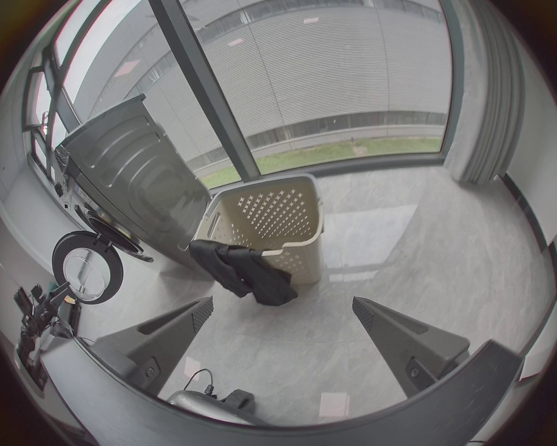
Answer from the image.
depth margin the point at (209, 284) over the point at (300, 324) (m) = 0.227
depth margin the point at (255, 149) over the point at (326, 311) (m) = 0.448
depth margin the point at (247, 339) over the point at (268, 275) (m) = 0.086
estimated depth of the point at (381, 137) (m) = 0.784
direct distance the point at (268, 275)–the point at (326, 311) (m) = 0.286
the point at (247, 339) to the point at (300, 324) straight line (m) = 0.226
